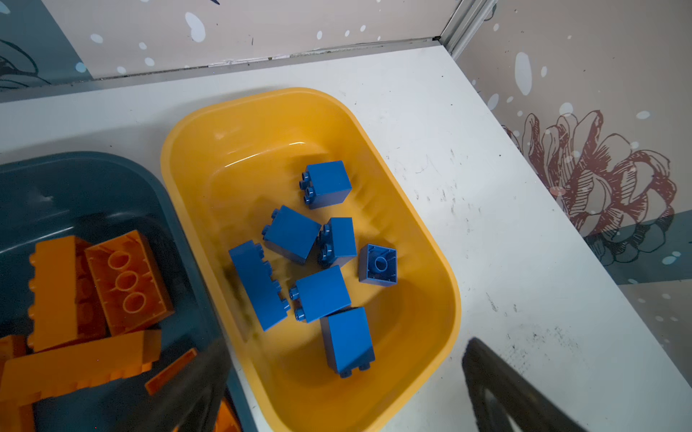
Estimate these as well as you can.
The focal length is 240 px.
pixel (465, 138) depth value: 37.4 centimetres
camera-to-pixel (109, 163) distance: 15.9 centimetres
viewer distance to pixel (604, 341): 30.8 centimetres
